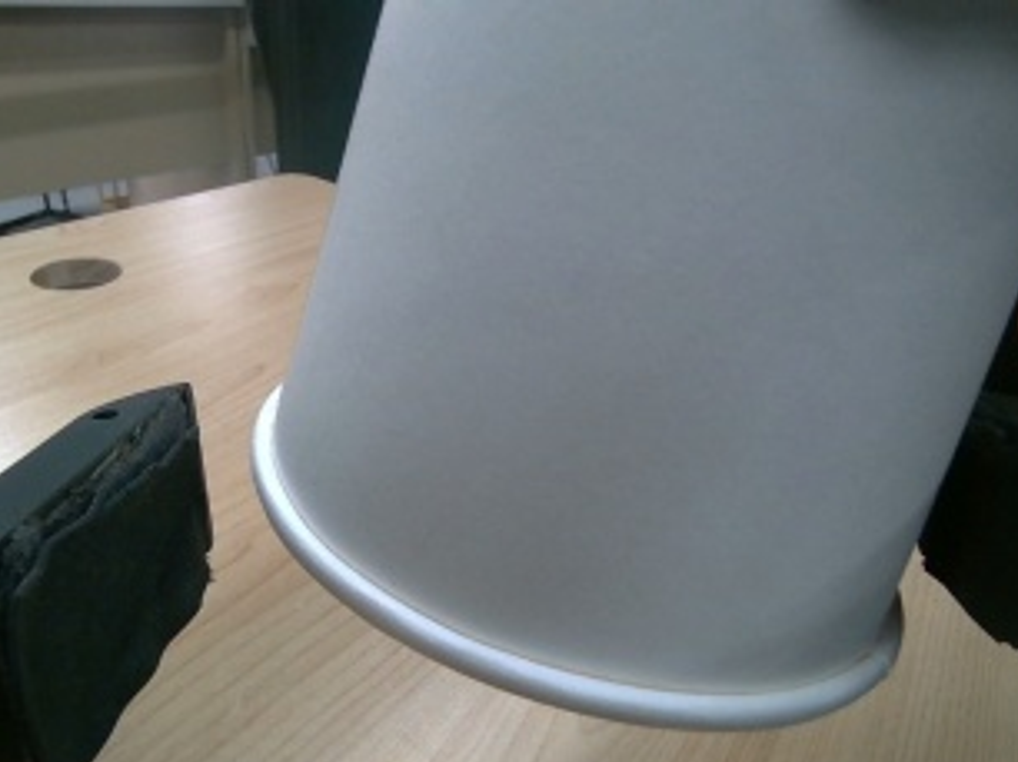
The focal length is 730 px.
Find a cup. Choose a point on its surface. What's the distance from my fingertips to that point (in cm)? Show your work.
Where the fingertips would meet: pixel (553, 412), depth: about 11.2 cm
Cup: pixel (647, 334), depth: about 6.1 cm
Ahead = object depth - fingertip depth = 6.1 - 11.2 = -5.1 cm
Right of the fingertips: about 0.3 cm
Down from the fingertips: about -0.7 cm
Straight-line distance = sqrt(ahead^2 + right^2 + down^2) = sqrt((-5.1)^2 + 0.3^2 + (-0.7)^2) = 5.2 cm
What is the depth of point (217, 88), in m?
1.649
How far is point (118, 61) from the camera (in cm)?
147.7
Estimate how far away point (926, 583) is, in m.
0.269
